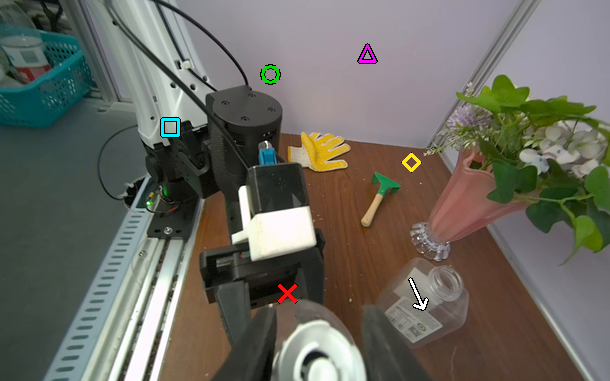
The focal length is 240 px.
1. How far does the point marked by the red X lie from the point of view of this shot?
About 20.8 cm
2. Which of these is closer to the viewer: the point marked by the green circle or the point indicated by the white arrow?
The point indicated by the white arrow
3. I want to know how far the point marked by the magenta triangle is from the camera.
About 61.1 cm
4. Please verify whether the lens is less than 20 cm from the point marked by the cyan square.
Nope
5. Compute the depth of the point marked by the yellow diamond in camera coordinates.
About 76.7 cm
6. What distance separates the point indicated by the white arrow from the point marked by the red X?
About 22.2 cm
